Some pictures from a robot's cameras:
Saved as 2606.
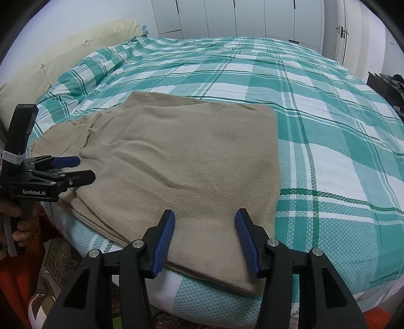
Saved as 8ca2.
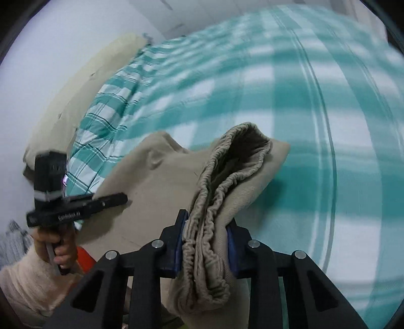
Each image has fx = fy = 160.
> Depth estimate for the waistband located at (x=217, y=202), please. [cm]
I'd say 10.2 centimeters.
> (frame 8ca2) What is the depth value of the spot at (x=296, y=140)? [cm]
20.1 centimeters.
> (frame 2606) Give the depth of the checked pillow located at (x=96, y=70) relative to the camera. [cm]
55.0 centimeters from the camera.
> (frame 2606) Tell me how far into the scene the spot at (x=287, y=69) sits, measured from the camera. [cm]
Approximately 36.5 centimeters.
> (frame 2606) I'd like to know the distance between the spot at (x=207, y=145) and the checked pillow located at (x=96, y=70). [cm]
Estimated: 89.6 centimeters.
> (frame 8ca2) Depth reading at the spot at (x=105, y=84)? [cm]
Close to 74.1 centimeters.
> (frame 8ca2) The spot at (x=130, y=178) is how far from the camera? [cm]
Maybe 23.9 centimeters.
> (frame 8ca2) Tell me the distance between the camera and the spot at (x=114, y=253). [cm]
6.5 centimeters, roughly.
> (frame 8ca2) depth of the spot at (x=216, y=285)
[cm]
Depth: 7.2 centimeters.
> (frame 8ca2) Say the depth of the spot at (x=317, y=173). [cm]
It's roughly 16.4 centimeters from the lens.
